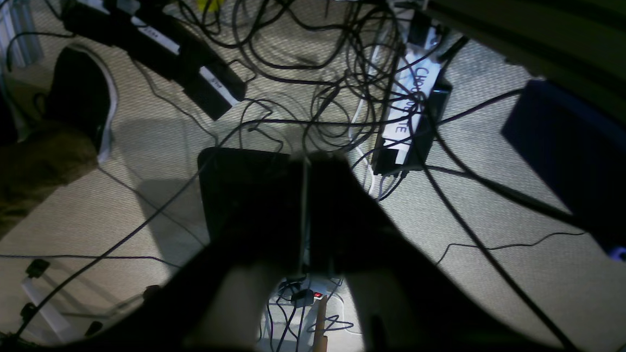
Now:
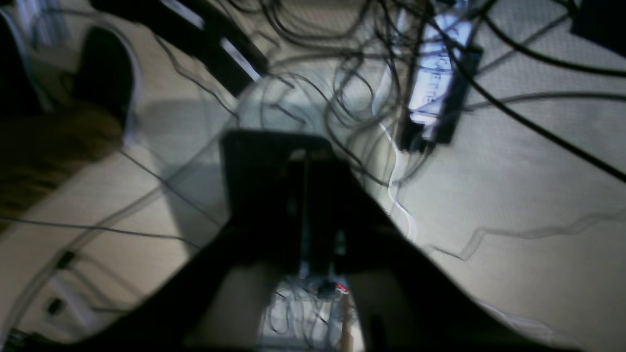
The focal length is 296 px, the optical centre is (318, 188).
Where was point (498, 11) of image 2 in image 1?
[466, 52]
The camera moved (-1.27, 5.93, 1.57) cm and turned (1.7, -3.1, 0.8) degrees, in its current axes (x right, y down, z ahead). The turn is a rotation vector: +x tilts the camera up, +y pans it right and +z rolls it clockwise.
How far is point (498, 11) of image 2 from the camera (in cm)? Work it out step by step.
Same point in image 1: (466, 52)
Lens distortion: small
Without the rotation = (466, 52) rotated by (-1.7, 3.1, -0.8) degrees = (483, 57)
Shift in y = 57 - 11 = 46 px
Pixels from centre = 57 - 188 = -131 px
Depth = (focal length · move down - pixels from centre · move ahead) / shift = (296 · 5.93 - (-131) · 1.57) / 46 = (1755.28 - (-205.67)) / 46 = 1960.95 / 46 = 42.6 cm
